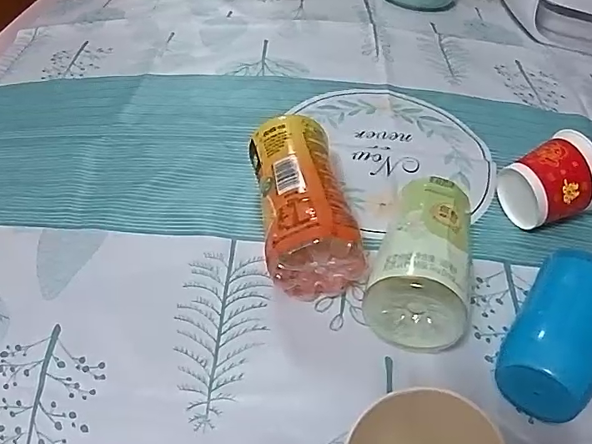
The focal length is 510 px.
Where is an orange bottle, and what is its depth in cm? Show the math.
Location: (303, 208)
Opposite edges: (263, 216), (345, 195)
Span in the image = √((345 − 263)² + (216 − 195)²) = 85 px
Actual span ≈ 5.7 cm
Depth = focal length × actual span / span in the image = 510 × 5.7 / 85 = 34.2 cm
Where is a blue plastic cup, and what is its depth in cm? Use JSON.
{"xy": [562, 337], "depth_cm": 26.9}
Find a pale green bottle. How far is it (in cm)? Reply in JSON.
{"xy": [420, 262], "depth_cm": 29.1}
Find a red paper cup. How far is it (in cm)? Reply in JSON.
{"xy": [554, 179], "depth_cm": 35.0}
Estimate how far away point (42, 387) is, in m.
0.33
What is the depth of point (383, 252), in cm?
31.4
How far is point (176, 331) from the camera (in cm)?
34.6
